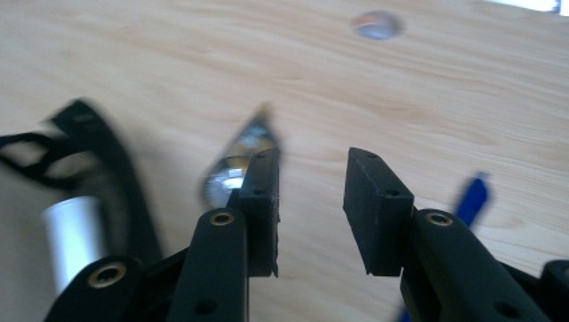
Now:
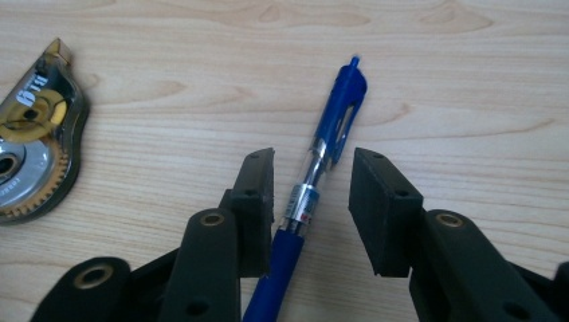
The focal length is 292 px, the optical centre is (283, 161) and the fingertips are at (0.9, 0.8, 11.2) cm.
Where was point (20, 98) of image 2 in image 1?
[242, 141]
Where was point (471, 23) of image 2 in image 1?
out of view
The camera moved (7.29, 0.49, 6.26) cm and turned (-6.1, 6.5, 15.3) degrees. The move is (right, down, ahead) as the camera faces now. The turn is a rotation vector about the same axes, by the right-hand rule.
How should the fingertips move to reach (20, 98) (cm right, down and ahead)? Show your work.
Same point in image 1: (242, 141)
Lens distortion: small
Corrected for the turn = (242, 141) rotated by (6.1, -6.5, -15.3) degrees = (199, 125)
Parallax in x = 199 − 20 = 179 px
Pixels from centre = 199 − 283 = -84 px
Depth = (focal length × move right − pixels from centre × move ahead) / parallax = (292 × 7.29 − (-84) × 6.26) / 179 = (2128.68 − (-525.84)) / 179 = 2654.52 / 179 = 14.8 cm
Right of the camera = (x − centre x) × depth / focal length = (20 − 283) × 14.8 / 292 = -13.3 cm
Down from the camera = (y − centre y) × depth / focal length = (98 − 161) × 14.8 / 292 = -3.2 cm
Offset = (right, down, depth) − fingertips = (-13.3, -3.2, 14.8) − (0.9, 0.8, 11.2) = (-14.2, -4.0, 3.6) cm
Is that point where the fingertips would close? no
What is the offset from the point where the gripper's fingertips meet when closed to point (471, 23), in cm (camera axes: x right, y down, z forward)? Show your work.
Same point in image 1: out of view, so can't triangulate
Depth by eye ≈ 16.2 cm
Right of the camera ≈ 10.6 cm
Down from the camera ≈ -7.8 cm
Offset = (right, down, depth) − fingertips = (10.6, -7.8, 16.2) − (0.9, 0.8, 11.2) = (9.7, -8.6, 5.0) cm
Is that point where the fingertips would close? no
